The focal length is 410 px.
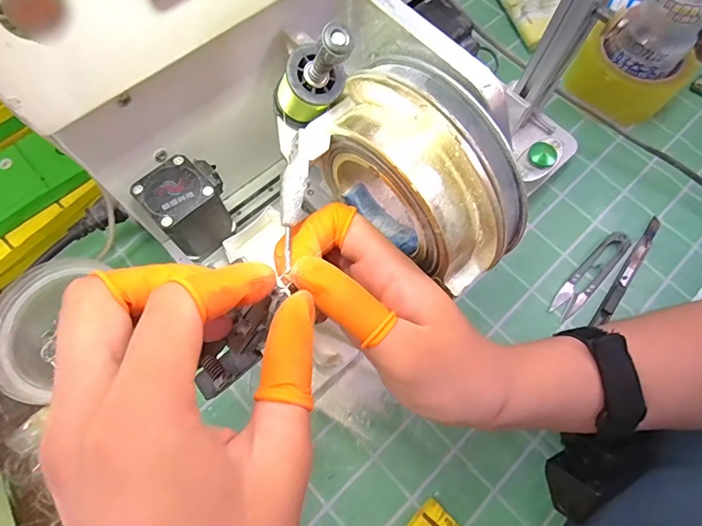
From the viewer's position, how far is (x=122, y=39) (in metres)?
0.166

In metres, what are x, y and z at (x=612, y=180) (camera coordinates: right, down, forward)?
(0.253, -0.080, 0.398)

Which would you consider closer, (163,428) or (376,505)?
(163,428)

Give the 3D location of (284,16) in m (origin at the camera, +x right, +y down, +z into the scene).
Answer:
(-0.041, -0.151, 0.253)

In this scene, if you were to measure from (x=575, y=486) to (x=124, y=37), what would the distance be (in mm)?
320

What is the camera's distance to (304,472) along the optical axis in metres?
0.145

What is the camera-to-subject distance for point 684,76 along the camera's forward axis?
1.269ft

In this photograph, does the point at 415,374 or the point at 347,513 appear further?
the point at 347,513

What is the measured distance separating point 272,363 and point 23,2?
0.148 m

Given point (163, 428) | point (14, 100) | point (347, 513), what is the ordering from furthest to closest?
point (347, 513) → point (14, 100) → point (163, 428)

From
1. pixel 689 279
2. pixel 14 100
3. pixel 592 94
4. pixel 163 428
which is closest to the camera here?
pixel 163 428

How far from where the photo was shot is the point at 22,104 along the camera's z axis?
15.7 cm

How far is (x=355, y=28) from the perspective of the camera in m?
0.204

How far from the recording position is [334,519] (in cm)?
29.4

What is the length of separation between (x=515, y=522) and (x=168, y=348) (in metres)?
0.289

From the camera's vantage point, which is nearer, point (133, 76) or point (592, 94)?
point (133, 76)

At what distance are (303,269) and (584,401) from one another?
6.58 inches

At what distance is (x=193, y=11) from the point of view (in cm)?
17.9

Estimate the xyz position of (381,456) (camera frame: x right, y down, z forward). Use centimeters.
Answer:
(2.3, 14.4, 30.7)

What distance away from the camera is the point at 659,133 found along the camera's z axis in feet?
1.381

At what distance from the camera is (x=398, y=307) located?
0.638 feet

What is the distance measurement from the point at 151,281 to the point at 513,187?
0.505 ft

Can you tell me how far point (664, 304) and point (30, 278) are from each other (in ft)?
1.660
